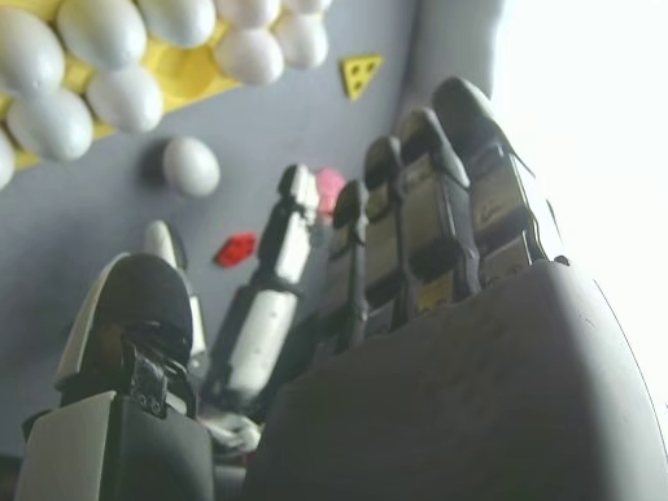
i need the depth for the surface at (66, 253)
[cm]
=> 38.3 cm
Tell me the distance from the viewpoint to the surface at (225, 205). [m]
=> 0.479 m
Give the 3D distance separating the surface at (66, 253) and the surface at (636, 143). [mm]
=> 535 mm
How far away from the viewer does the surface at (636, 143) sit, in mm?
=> 398 mm
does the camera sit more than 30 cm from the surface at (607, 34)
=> yep
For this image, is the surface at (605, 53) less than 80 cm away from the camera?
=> yep
